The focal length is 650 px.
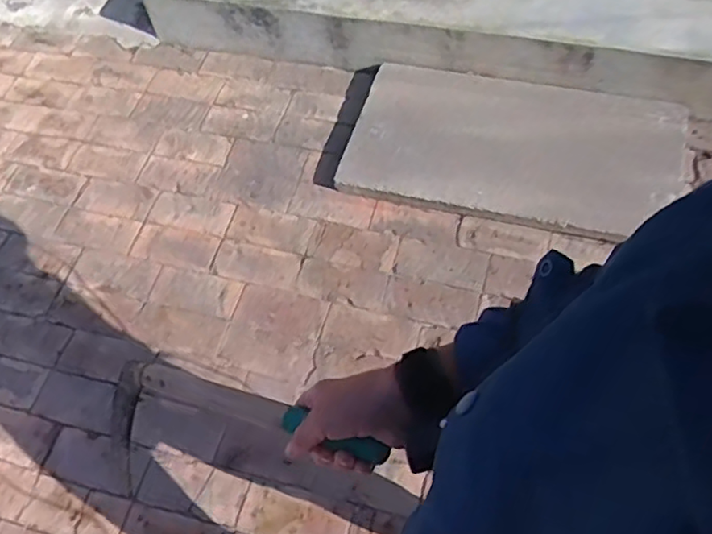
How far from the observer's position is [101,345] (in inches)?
64.10

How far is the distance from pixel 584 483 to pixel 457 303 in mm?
1421

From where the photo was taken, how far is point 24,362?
1621mm

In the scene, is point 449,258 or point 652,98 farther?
point 652,98

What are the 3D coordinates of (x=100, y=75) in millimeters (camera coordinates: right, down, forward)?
(-832, -623, 2106)

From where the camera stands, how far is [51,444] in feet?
4.956

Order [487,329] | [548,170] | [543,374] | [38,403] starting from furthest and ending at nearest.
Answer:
1. [548,170]
2. [38,403]
3. [487,329]
4. [543,374]

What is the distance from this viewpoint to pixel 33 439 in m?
1.517

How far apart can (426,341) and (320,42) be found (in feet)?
3.370

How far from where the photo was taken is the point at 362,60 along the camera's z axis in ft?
6.855

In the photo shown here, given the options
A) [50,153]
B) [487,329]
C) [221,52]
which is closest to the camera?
[487,329]

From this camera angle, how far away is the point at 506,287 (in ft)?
5.444

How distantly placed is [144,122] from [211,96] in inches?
8.99

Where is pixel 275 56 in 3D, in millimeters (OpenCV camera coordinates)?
(-267, -693, 2136)

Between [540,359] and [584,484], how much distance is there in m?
0.063

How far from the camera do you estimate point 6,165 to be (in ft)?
6.481

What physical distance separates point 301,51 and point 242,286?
2.845 ft

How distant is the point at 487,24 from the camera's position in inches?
76.69

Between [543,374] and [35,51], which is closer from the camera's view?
[543,374]

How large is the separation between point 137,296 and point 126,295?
2.8 centimetres

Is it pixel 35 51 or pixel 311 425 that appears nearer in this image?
pixel 311 425

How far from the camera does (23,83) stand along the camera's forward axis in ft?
7.141

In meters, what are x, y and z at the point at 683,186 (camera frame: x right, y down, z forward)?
(0.906, -0.223, 1.796)
